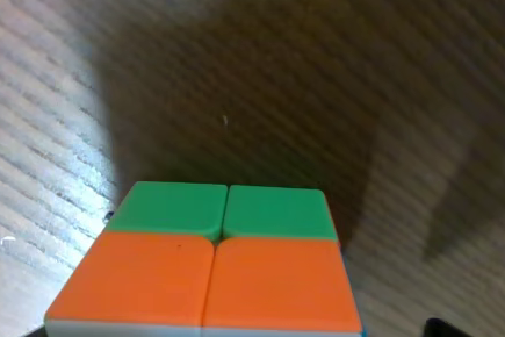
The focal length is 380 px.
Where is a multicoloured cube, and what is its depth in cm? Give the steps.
Pixel: (202, 322)
Endpoints: (57, 298), (352, 298)
Size in the image = 352 - 57 = 295 px
True size ≈ 4.8 cm
Depth = focal length · true size / size in the image = 380 · 4.8 / 295 = 6.2 cm
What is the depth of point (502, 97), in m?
0.087
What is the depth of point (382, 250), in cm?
10.9
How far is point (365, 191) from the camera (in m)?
0.100
